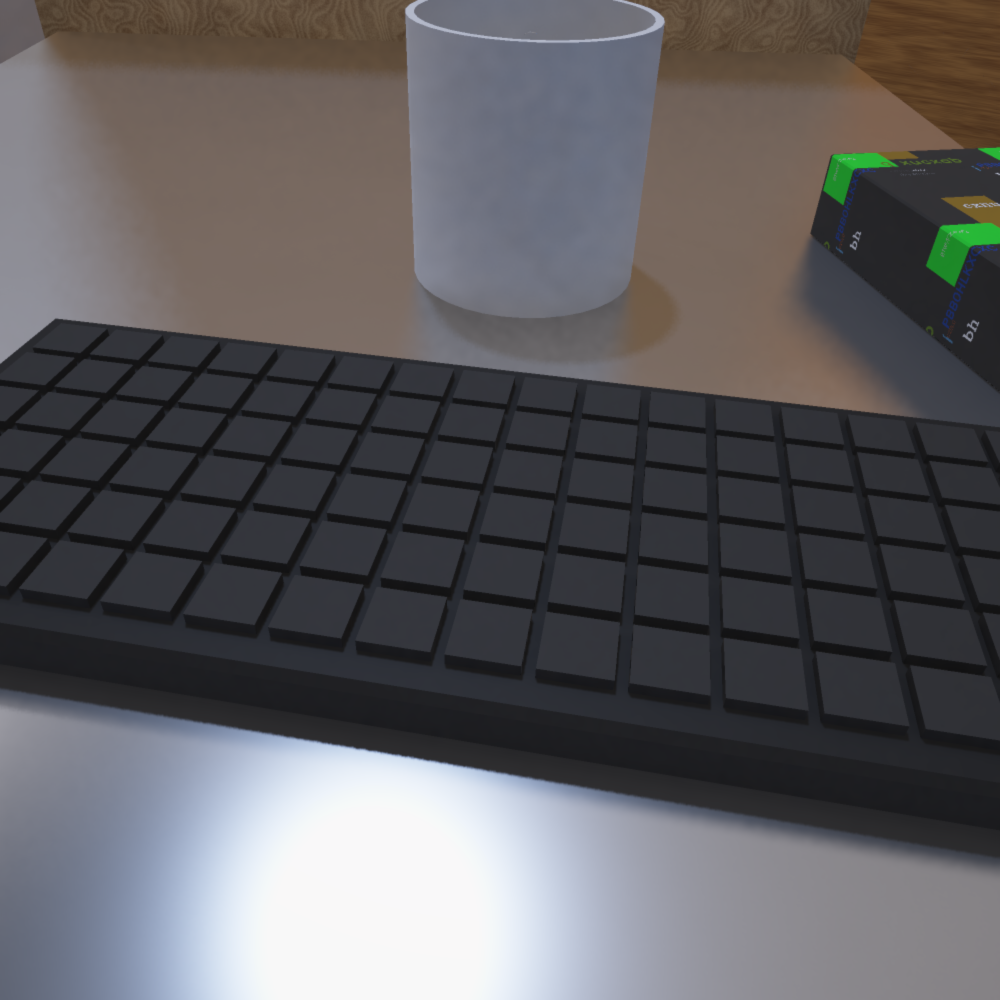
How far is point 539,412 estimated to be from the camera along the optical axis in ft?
0.821

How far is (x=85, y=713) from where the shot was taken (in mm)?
184

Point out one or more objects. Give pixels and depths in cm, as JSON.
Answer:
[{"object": "mug", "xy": [529, 149], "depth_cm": 28.8}]

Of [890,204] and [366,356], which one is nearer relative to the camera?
[366,356]

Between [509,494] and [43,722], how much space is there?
11.7cm

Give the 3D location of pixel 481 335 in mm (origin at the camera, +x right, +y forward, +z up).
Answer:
(-7, 316, 60)

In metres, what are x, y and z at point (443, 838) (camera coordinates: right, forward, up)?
(-0.011, 0.165, -0.064)

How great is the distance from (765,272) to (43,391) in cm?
27.8

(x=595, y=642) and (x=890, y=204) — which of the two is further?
(x=890, y=204)

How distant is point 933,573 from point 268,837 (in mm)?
156

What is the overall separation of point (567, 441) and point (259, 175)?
28.3cm

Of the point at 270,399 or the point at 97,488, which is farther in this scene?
the point at 270,399

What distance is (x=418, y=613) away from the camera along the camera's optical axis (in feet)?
0.611

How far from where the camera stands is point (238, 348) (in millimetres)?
271

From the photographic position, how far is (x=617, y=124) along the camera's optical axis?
29.3 cm

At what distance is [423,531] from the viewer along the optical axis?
209 mm

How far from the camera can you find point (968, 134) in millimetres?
2200

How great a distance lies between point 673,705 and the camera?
0.173 m
